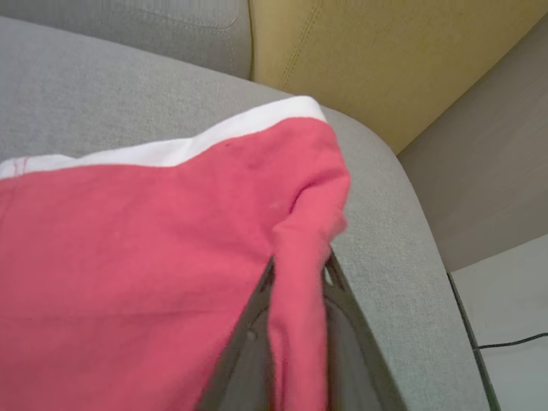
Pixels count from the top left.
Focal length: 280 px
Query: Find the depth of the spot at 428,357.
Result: That's 190 millimeters.
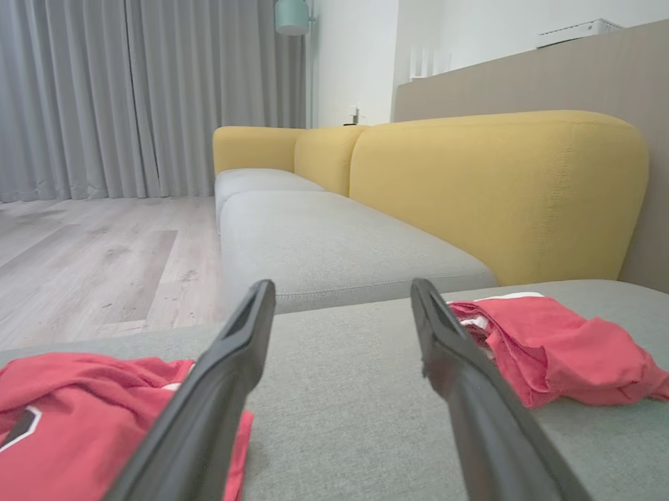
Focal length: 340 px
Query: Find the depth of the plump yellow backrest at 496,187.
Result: That's 800 millimeters.
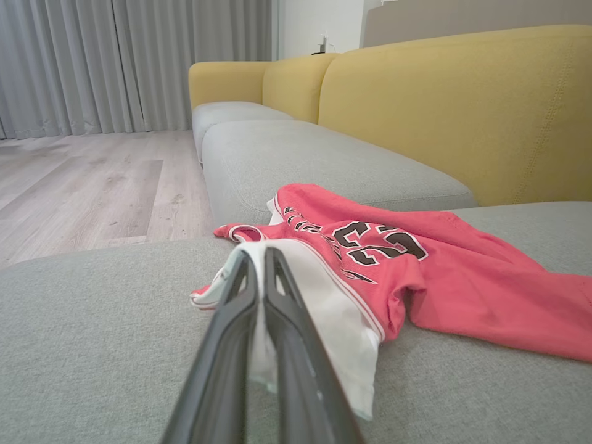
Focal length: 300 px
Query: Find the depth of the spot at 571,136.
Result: That's 658 millimeters.
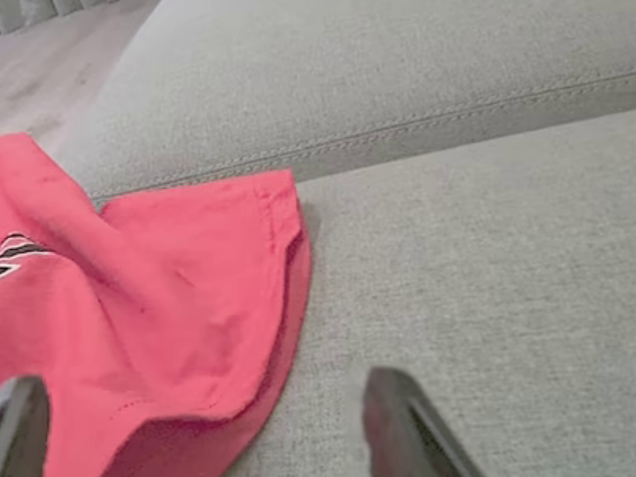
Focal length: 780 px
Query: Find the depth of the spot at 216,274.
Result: That's 302 millimeters.
